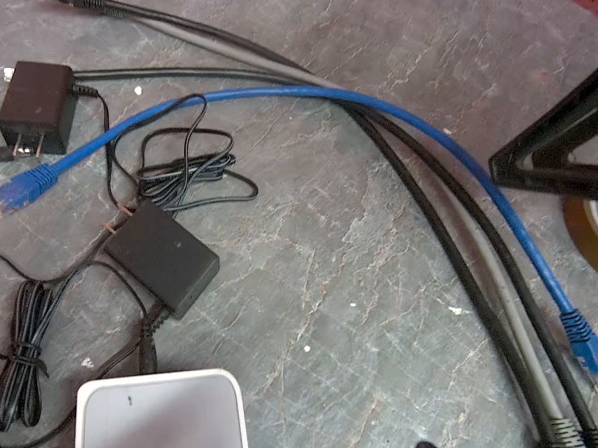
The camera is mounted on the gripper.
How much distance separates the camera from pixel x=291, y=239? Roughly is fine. Approx. 24 centimetres
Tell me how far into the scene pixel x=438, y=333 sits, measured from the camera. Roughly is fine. Approx. 24 centimetres
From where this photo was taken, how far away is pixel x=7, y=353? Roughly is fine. Approx. 15 centimetres
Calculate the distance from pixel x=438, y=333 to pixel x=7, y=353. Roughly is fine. Approx. 22 centimetres
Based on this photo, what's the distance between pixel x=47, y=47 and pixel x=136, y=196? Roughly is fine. Approx. 15 centimetres
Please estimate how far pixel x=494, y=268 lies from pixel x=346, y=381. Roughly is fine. Approx. 11 centimetres
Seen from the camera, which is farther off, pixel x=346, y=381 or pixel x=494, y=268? Pixel x=494, y=268
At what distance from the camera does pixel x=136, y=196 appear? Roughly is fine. Approx. 22 centimetres
